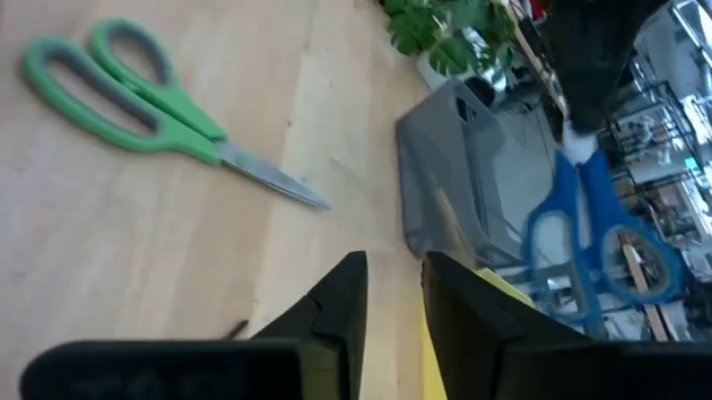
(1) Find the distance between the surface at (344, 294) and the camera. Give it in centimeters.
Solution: 7.5 cm
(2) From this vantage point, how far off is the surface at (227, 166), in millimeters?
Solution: 244 mm
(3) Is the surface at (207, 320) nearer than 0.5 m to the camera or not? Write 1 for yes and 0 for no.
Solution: 1
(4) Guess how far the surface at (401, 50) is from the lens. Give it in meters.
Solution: 0.485 m
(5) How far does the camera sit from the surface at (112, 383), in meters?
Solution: 0.036 m
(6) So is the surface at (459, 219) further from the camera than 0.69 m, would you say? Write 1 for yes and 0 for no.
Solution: 0
